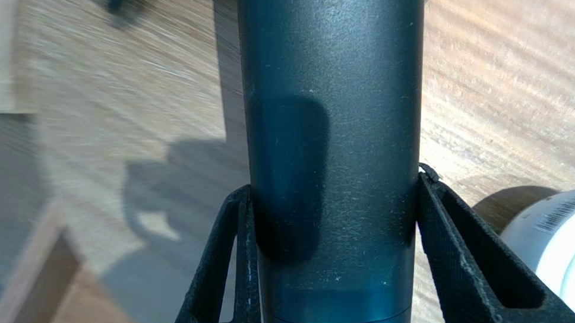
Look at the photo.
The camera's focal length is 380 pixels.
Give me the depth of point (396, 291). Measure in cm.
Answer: 10.6 centimeters
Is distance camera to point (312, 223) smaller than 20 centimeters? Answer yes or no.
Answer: yes
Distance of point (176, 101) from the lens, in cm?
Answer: 19.3 centimeters
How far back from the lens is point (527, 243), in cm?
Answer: 15.0 centimeters
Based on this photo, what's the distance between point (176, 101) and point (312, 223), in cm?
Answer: 12.2 centimeters
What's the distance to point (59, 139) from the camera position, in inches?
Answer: 7.4 inches
